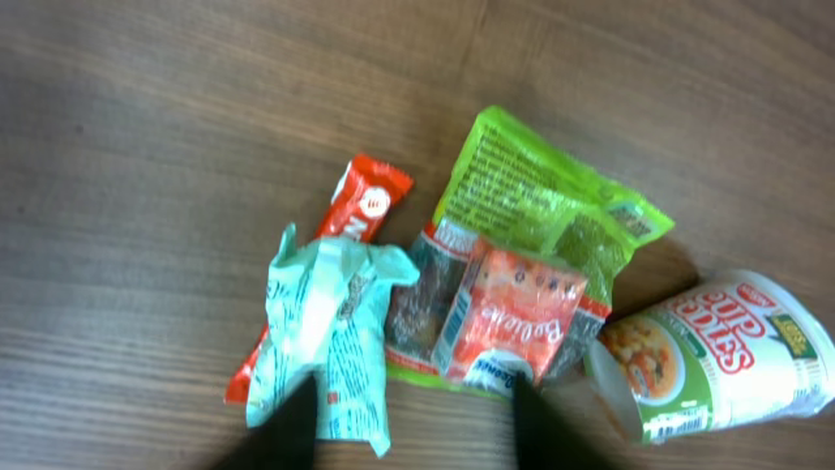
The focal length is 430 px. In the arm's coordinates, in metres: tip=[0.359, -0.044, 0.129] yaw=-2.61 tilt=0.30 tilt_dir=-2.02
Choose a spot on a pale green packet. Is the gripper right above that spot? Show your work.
Pale green packet: at (529, 197)
Spot straight below the gripper: (358, 240)
Error right in the image ≈ 0.085 m
Error up in the image ≈ 0.018 m
Image right, in the arm's axes = (cos(yaw), sin(yaw)) = (cos(-2.61), sin(-2.61)) = (-0.862, -0.507)
Image up, in the arm's axes = (-sin(yaw), cos(yaw)) = (0.507, -0.862)
Move = error right * image right + error up * image up = 0.085 * (-0.862, -0.507) + 0.018 * (0.507, -0.862) = (-0.064, -0.059) m
New position = tip + move = (0.359, -0.044) + (-0.064, -0.059) = (0.295, -0.103) m
Length of the move = sqrt((-0.064)^2 + (-0.059)^2) = 0.087 m
Lined up (within 0.02 m)? 0.087 >= 0.02, so no
